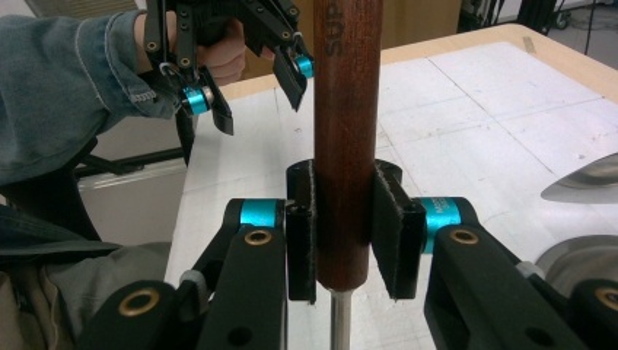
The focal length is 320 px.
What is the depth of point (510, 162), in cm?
31.8
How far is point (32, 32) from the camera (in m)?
0.29
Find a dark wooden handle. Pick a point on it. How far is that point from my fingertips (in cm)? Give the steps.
Where the fingertips would meet: pixel (334, 192), depth: about 11.2 cm
Dark wooden handle: pixel (346, 18), depth: about 7.6 cm
Ahead = object depth - fingertip depth = 7.6 - 11.2 = -3.6 cm
Right of the fingertips: about 0.0 cm
Down from the fingertips: about -4.4 cm
Straight-line distance = sqrt(ahead^2 + right^2 + down^2) = sqrt((-3.6)^2 + 0.0^2 + (-4.4)^2) = 5.7 cm
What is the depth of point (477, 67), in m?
0.46
